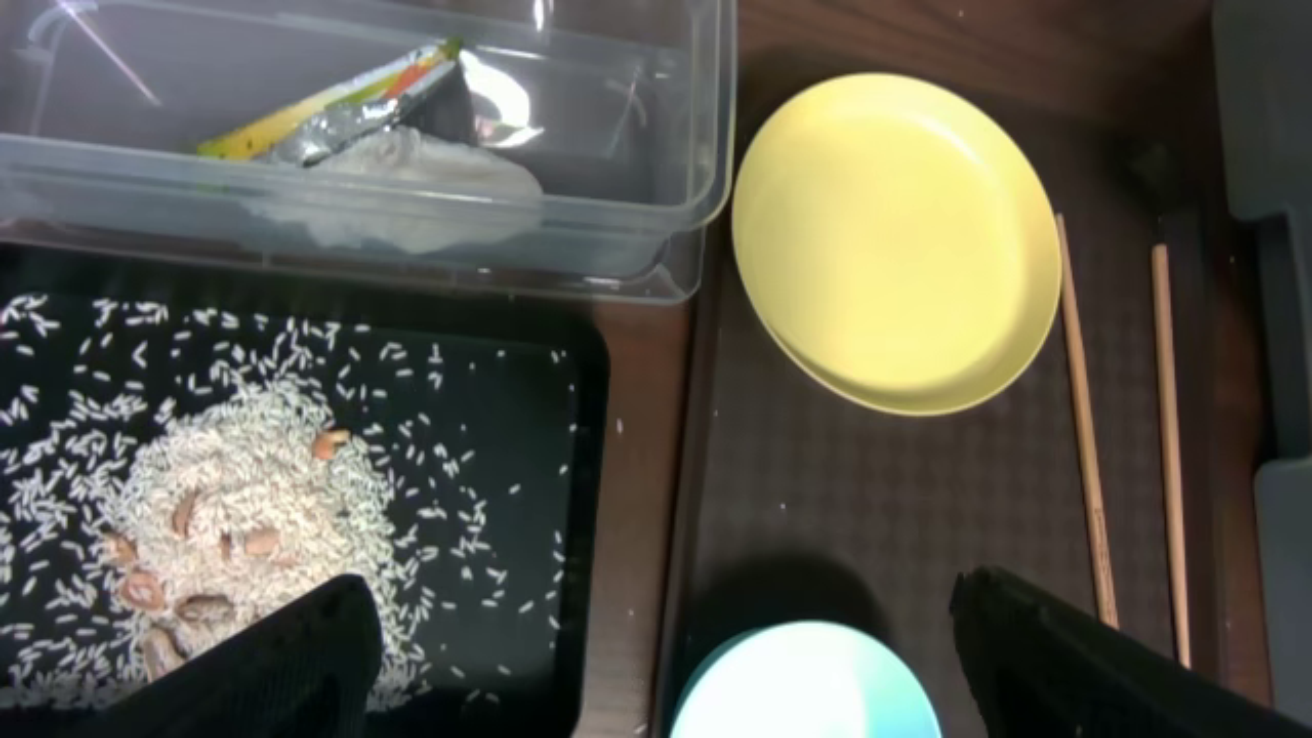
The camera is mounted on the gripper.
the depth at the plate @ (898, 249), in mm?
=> Around 364mm.
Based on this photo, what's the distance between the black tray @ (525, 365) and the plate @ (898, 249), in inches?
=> Close to 8.3in.
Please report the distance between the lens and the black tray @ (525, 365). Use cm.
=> I'd estimate 31.8cm.
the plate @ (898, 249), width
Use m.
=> Around 0.186m across.
